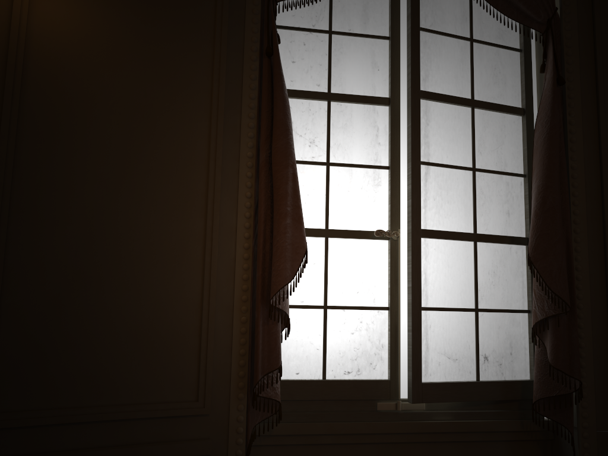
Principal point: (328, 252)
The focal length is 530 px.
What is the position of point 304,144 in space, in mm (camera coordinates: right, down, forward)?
(-106, -476, 2324)

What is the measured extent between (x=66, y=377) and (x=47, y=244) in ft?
1.39

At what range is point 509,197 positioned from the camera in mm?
2422

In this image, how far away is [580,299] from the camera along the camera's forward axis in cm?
214

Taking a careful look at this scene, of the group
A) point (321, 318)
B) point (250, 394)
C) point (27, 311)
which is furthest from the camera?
point (321, 318)

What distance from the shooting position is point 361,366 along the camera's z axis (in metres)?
2.24

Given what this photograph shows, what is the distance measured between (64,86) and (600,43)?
2.13 m

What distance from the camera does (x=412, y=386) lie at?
2.13m

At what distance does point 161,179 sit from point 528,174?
5.36 feet

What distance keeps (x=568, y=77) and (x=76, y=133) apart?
1.97 metres

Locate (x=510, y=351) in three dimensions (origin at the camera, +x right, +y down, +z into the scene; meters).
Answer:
(0.81, 0.44, 2.33)

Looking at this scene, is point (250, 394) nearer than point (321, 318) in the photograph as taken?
Yes

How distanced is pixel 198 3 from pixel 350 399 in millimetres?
1672

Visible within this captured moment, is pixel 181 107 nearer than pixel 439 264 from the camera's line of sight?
Yes

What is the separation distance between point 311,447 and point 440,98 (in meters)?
1.61

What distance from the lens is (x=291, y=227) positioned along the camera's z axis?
73.8 inches

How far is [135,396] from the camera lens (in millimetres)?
1748

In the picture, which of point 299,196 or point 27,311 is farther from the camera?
point 299,196

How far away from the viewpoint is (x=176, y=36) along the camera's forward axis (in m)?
1.94

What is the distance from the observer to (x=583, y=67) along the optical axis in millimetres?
2270

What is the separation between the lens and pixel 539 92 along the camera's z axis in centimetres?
252

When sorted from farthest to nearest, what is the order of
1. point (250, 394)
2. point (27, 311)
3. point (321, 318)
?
point (321, 318) → point (250, 394) → point (27, 311)

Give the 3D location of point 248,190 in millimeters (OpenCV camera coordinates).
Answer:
(-301, -231, 1982)
